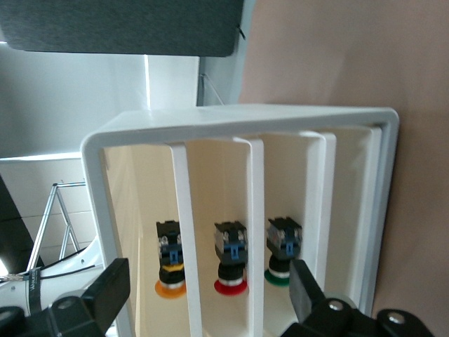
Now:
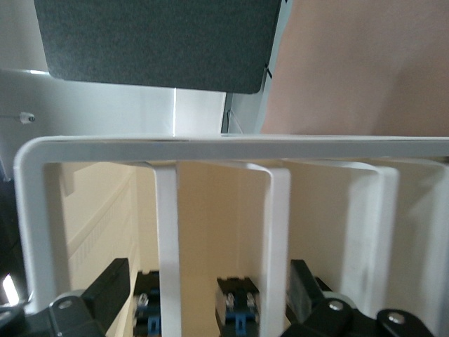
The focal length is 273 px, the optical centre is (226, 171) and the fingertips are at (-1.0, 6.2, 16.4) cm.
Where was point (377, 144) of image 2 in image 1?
[322, 117]
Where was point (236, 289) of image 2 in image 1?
[230, 229]
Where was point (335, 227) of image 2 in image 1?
[298, 179]
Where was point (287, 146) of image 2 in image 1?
[261, 123]
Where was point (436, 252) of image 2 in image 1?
[367, 192]
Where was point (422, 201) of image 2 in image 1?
[359, 156]
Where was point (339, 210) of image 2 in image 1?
[299, 167]
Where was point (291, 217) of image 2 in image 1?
[266, 176]
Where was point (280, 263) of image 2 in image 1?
[260, 210]
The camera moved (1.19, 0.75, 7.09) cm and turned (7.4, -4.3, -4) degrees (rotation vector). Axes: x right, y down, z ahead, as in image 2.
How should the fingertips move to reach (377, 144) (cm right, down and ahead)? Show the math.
Match in image 1: (322, 117)
Lens distortion: small
Without the rotation = (322, 117) rotated by (-7.4, 4.3, 4) degrees = (346, 159)
Parallax in x = 346 − 377 = -31 px
Pixels from centre = 346 − 226 = 120 px
Depth = (focal length × move right − pixels from centre × move ahead) / parallax = (273 × 1.19 − 120 × 7.09) / (-31) = (324.87 − 850.8) / (-31) = -525.93 / (-31) = 17.0 cm
Right of the camera = (x − centre x) × depth / focal length = (377 − 226) × 17.0 / 273 = 9.4 cm
Down from the camera = (y − centre y) × depth / focal length = (144 − 171) × 17.0 / 273 = -1.7 cm
Offset = (right, down, depth) − fingertips = (9.4, -1.7, 17.0) − (-1.0, 6.2, 16.4) = (10.4, -7.9, 0.6) cm
Between the fingers? no
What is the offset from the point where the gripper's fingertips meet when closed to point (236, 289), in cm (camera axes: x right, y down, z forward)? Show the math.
Match in image 1: (230, 229)
Lens distortion: small
Without the rotation = (230, 229) rotated by (-7.4, 4.3, 4) degrees = (246, 268)
Parallax in y = 268 − 289 = -21 px
Pixels from centre = 268 − 171 = 97 px
Depth = (focal length × move down − pixels from centre × move ahead) / parallax = (273 × 0.75 − 97 × 7.09) / (-21) = (204.75 − 687.73) / (-21) = -482.98 / (-21) = 23.0 cm
Right of the camera = (x − centre x) × depth / focal length = (236 − 226) × 23.0 / 273 = 0.8 cm
Down from the camera = (y − centre y) × depth / focal length = (289 − 171) × 23.0 / 273 = 9.9 cm
Offset = (right, down, depth) − fingertips = (0.8, 9.9, 23.0) − (-1.0, 6.2, 16.4) = (1.8, 3.7, 6.6) cm
Between the fingers? no
